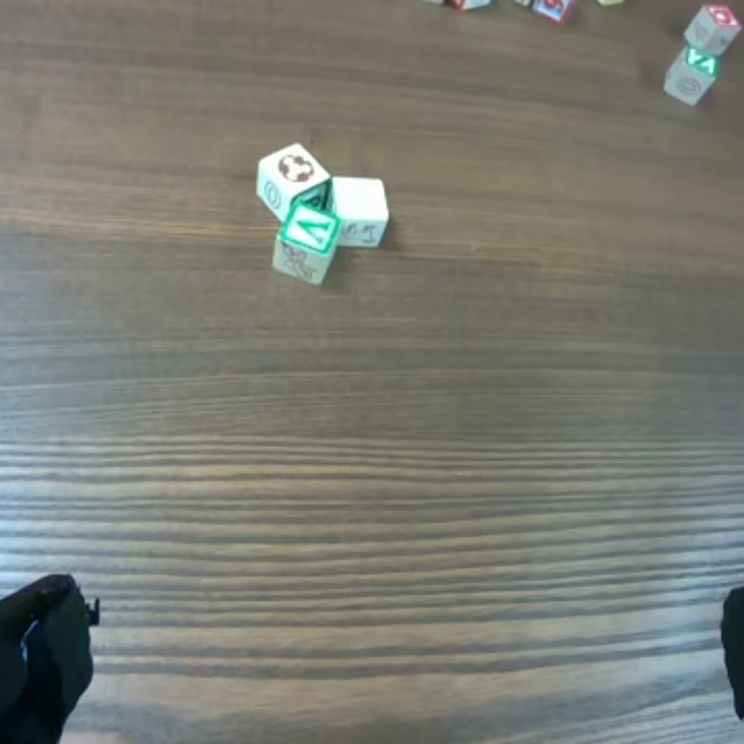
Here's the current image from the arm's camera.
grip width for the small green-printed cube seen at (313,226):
3cm
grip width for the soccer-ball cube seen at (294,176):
4cm
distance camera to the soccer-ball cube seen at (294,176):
38cm
